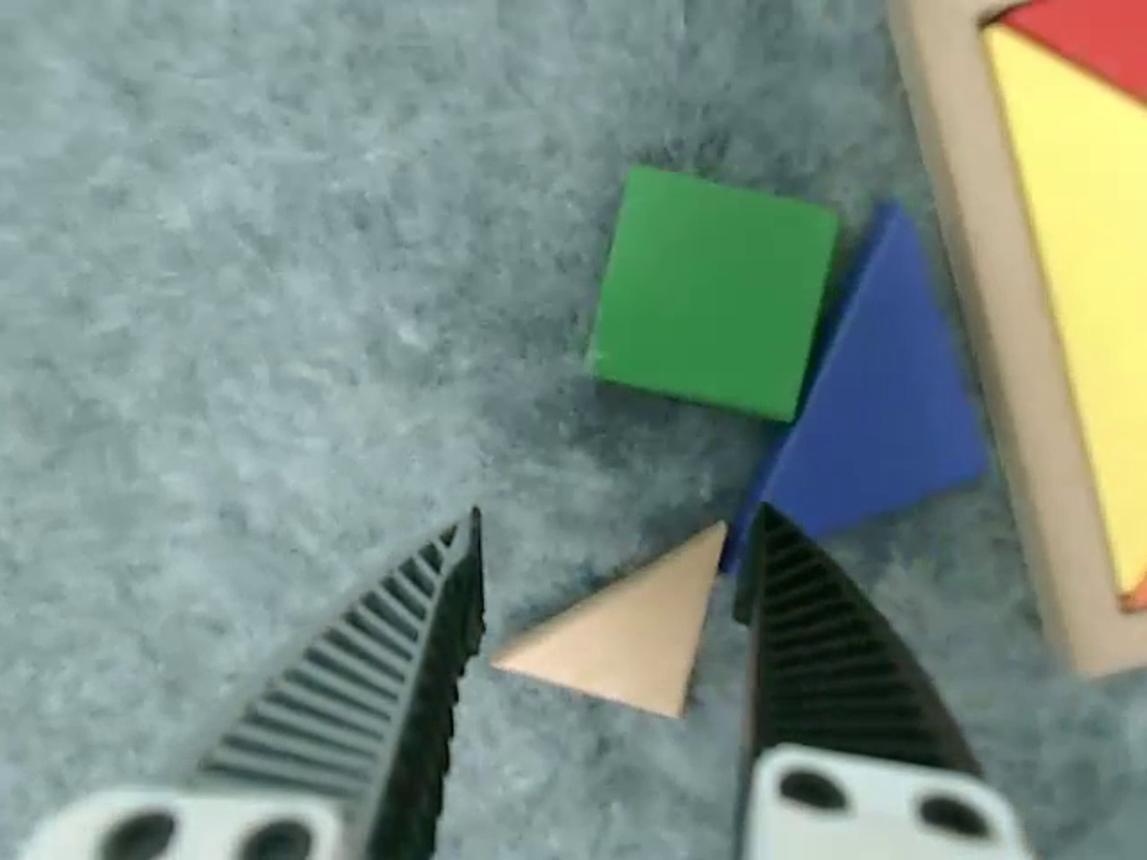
Q: Is the green square at [712, 291]'s width bigger than 2 cm?
A: Yes B: No
A: A
Q: Tell me how far into the scene the tan triangle at [617, 631] sits, measured from the camera.
A: 13.9 cm B: 24.3 cm C: 42.4 cm
A: A
